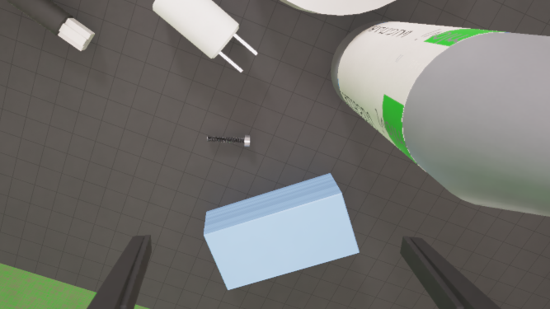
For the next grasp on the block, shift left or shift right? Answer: Right for the block.
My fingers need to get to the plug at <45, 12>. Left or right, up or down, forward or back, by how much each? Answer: 11.4 cm left, 6.5 cm up and 11.2 cm forward to get there.
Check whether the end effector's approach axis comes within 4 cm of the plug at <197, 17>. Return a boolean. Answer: False
